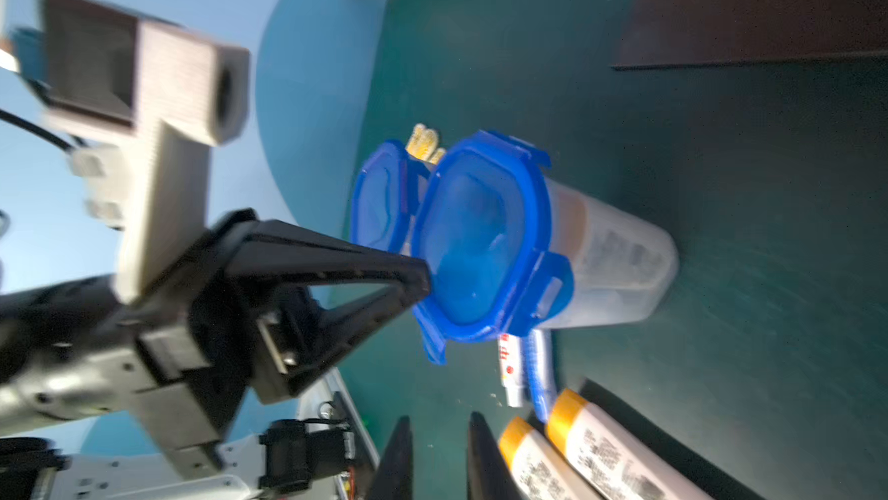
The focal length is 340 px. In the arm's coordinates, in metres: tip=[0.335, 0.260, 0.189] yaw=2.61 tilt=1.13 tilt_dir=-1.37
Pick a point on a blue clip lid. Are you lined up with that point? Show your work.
Blue clip lid: at (503, 284)
Going straight down, the gripper lands at: (687, 396)
Error right in the picture ≈ -0.004 m
Error up in the picture ≈ 0.046 m
Picture right, in the arm's axes = (cos(yaw), sin(yaw)) = (cos(2.61), sin(2.61)) = (-0.862, 0.507)
Picture up, in the arm's axes = (-sin(yaw), cos(yaw)) = (-0.507, -0.862)
Move = error right × picture right + error up × picture up = -0.004 × (-0.862, 0.507) + 0.046 × (-0.507, -0.862) = (-0.020, -0.042) m
New position = tip + move = (0.335, 0.260) + (-0.020, -0.042) = (0.315, 0.218) m
Distance to move = √((-0.020)² + (-0.042)²) = 0.047 m
Lined up (within 0.02 m)? 0.047 ≥ 0.02, so no
